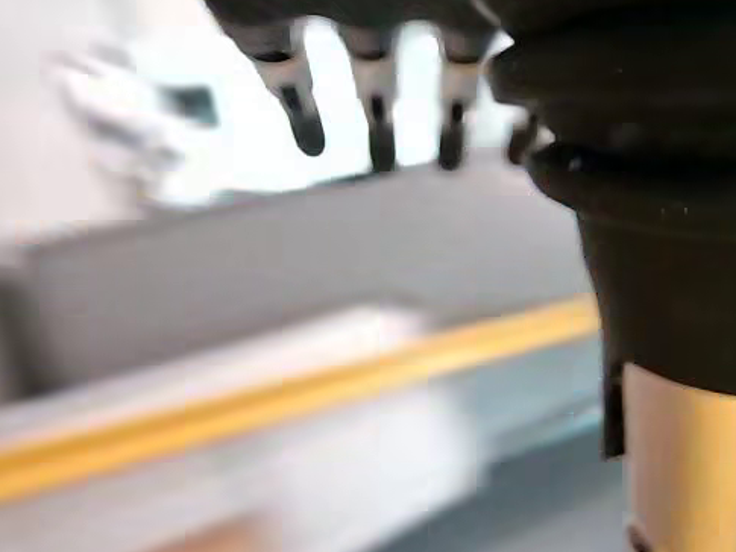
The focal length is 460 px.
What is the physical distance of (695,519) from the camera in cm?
6.9

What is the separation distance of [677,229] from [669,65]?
0.02 metres

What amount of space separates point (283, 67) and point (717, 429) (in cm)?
12.4

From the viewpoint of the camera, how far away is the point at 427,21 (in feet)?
0.28

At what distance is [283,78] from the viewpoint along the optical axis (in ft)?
0.43

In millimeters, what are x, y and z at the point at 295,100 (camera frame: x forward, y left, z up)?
(142, 22, 55)

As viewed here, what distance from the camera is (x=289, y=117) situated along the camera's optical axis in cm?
15.4

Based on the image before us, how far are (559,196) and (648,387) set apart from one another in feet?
0.11

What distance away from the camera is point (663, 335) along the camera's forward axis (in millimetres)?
64

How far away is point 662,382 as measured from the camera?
0.07 meters

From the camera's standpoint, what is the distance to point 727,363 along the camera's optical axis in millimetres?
59

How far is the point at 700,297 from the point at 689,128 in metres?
0.02

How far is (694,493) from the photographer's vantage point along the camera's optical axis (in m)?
0.07

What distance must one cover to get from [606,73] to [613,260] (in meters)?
0.03

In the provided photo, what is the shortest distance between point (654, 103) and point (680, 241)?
18 mm

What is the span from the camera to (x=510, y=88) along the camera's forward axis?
6.6 cm

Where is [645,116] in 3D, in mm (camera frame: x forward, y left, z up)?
(51, -33, 19)

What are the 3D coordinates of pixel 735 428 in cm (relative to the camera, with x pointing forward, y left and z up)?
(6.1, -5.1, -2.1)
